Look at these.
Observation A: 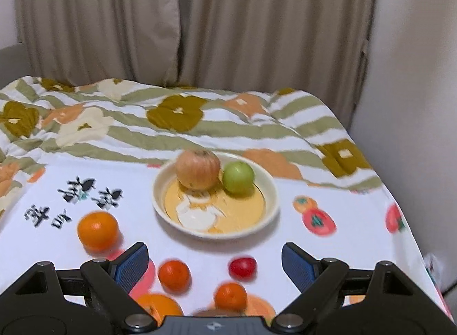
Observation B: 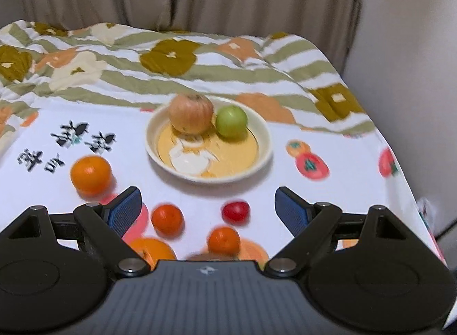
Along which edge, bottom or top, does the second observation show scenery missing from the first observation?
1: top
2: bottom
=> 2
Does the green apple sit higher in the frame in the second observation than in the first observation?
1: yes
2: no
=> 1
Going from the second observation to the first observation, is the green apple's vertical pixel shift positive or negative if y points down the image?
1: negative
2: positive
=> 2
